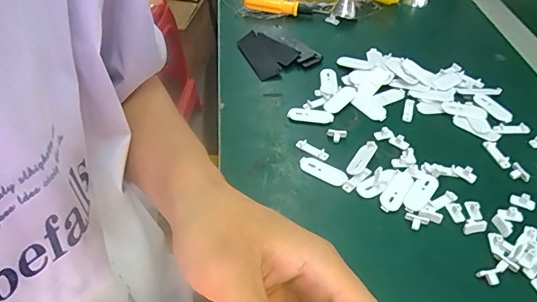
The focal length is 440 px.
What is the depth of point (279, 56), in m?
0.57
